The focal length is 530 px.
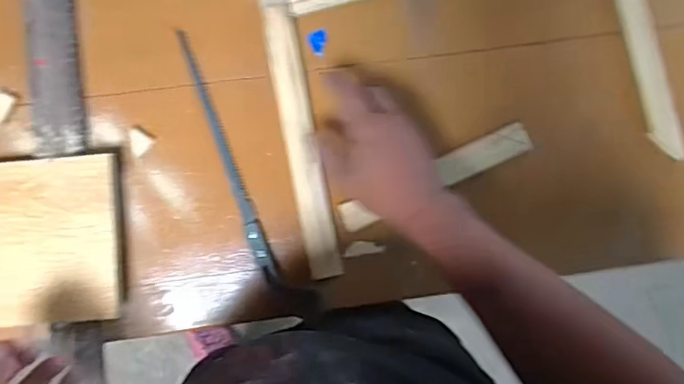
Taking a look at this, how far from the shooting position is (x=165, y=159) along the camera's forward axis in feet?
1.772

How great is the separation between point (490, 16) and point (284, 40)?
0.220 meters

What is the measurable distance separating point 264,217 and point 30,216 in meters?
0.223

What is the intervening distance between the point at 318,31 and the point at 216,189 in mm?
197

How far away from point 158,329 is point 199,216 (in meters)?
0.120

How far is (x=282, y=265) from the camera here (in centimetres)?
54.6

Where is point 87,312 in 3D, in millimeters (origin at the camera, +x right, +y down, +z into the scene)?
(-241, 113, 507)

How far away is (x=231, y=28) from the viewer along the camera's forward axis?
558 millimetres

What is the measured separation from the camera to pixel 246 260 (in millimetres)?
546

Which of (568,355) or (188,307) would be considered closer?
(568,355)

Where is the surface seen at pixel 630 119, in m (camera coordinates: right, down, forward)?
(0.309, -0.079, 0.574)

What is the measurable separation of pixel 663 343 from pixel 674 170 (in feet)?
3.523

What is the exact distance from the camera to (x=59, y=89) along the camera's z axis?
525 millimetres

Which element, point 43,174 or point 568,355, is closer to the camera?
point 568,355

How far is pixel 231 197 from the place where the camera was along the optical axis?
54.3 centimetres

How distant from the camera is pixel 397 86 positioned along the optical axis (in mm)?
569

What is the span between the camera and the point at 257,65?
0.564m

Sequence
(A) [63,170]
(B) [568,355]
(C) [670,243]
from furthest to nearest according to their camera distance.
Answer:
(C) [670,243] → (A) [63,170] → (B) [568,355]

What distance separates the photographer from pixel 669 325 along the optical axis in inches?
55.57

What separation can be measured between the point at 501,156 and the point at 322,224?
0.650 feet

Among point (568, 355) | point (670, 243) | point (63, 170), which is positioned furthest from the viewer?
point (670, 243)

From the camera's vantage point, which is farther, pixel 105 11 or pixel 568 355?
pixel 105 11

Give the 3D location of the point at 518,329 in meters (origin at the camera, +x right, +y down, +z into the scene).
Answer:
(0.131, 0.102, 0.409)
